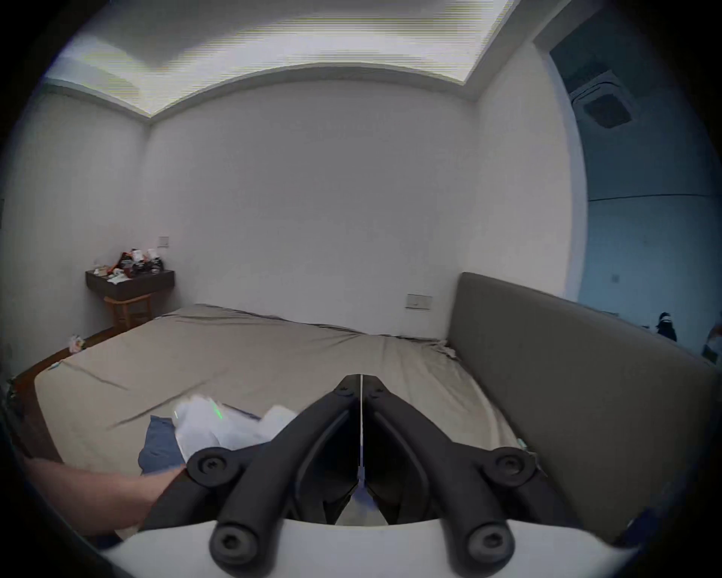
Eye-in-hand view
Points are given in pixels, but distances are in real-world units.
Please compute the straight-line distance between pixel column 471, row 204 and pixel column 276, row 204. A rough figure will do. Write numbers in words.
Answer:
One hundred thirty-one centimetres
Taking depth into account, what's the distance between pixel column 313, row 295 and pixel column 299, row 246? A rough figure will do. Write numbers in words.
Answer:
Thirty-four centimetres
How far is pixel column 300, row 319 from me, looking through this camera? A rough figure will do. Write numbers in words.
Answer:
One hundred forty-four centimetres
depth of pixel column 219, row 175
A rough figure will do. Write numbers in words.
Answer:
One hundred twenty-four centimetres
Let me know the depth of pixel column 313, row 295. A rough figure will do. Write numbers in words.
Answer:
One hundred forty centimetres
